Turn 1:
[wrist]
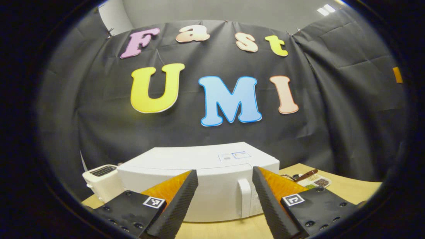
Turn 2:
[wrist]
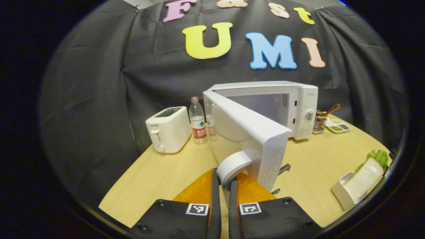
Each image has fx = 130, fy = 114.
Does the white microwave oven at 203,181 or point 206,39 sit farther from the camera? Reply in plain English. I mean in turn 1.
point 206,39
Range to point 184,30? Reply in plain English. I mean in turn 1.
About 74.7 cm.
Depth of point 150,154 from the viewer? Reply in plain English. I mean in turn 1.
Depth: 41.3 cm.
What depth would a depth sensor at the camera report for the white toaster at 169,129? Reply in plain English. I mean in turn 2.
Approximately 48.5 cm.
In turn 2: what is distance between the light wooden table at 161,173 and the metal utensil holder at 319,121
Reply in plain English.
Just about 73.7 cm.
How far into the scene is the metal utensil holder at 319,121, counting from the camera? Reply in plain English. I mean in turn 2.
The depth is 43.6 cm.
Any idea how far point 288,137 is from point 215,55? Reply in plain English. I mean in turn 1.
roughly 79.1 cm
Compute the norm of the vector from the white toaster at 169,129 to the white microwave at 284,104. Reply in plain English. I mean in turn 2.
They're about 49.3 cm apart.
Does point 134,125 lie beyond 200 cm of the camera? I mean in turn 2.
no
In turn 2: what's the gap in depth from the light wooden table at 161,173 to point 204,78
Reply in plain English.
36.5 cm more distance.
